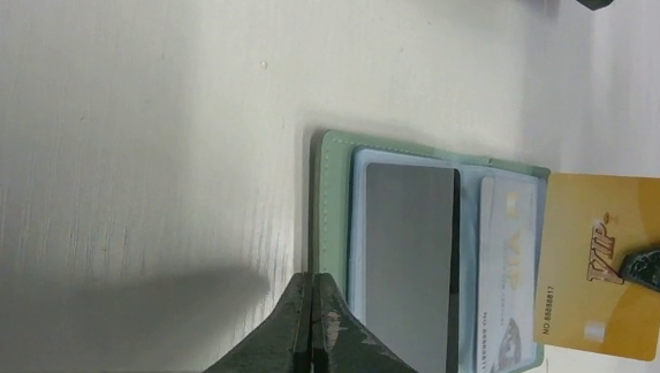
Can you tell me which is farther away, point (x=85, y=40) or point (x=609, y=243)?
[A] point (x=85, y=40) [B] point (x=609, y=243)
B
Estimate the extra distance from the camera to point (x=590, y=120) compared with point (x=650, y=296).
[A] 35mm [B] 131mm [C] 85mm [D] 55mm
C
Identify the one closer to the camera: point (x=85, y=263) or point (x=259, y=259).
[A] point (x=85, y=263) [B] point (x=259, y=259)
A
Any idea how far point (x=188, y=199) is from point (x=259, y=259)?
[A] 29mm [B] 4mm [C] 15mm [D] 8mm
A
